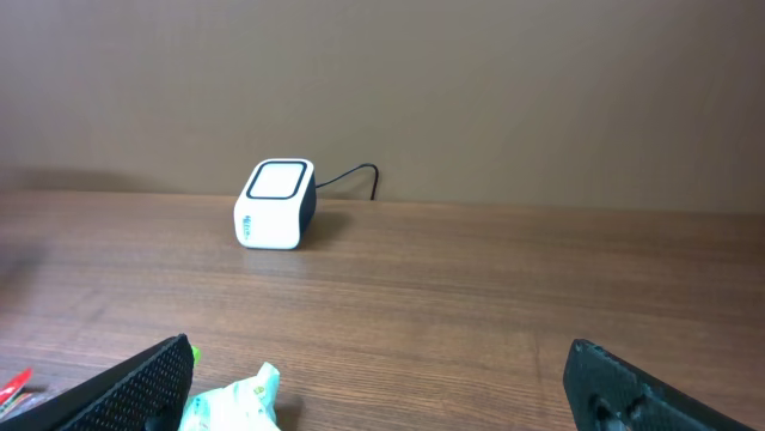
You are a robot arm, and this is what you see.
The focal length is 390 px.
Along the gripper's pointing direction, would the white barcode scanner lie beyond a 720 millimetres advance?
No.
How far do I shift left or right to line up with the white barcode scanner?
Left by 134 millimetres.
